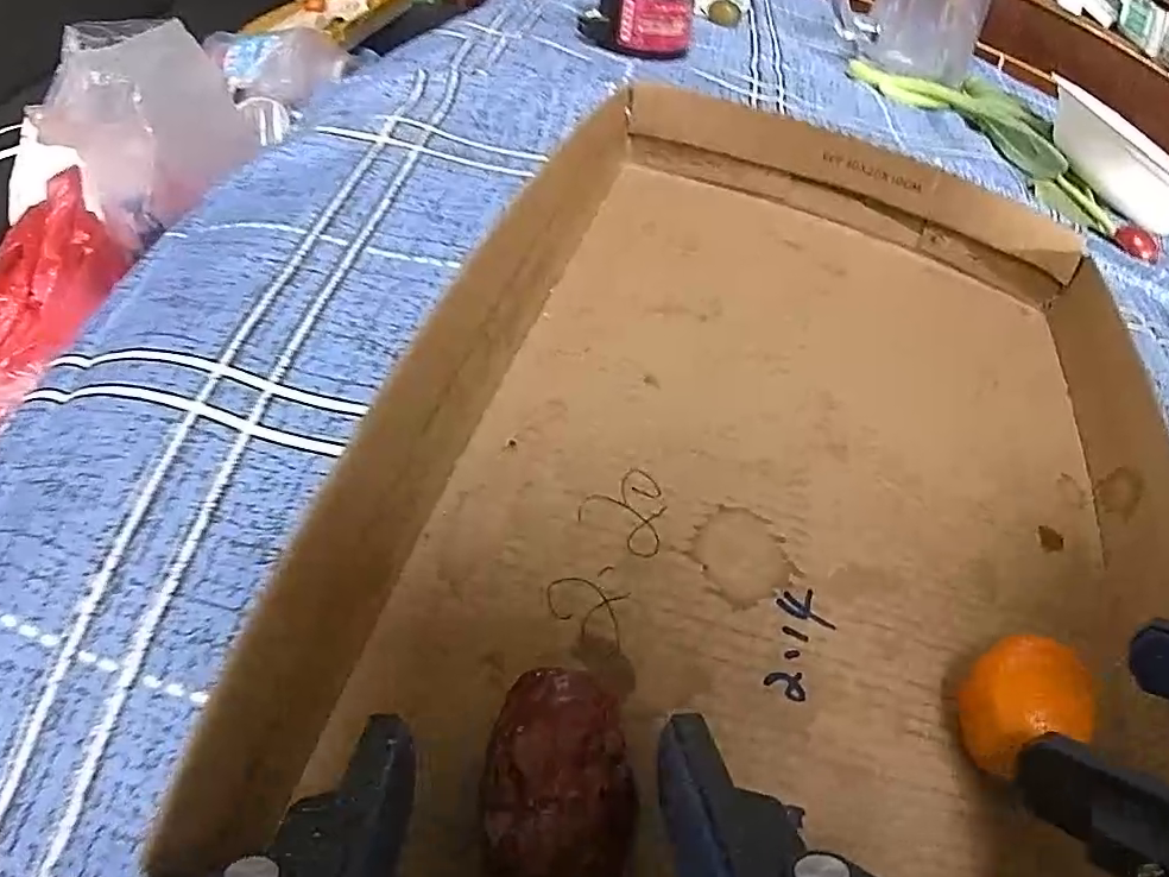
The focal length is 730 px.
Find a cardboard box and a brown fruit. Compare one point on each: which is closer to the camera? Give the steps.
Cardboard box: pixel (741, 360), depth ≈ 20.4 cm
Brown fruit: pixel (556, 778), depth ≈ 11.3 cm
Compare the depths: 11.3 < 20.4
Closer to the camera: brown fruit
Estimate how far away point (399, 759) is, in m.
0.106
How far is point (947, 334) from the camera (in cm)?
22.5
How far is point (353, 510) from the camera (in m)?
0.136
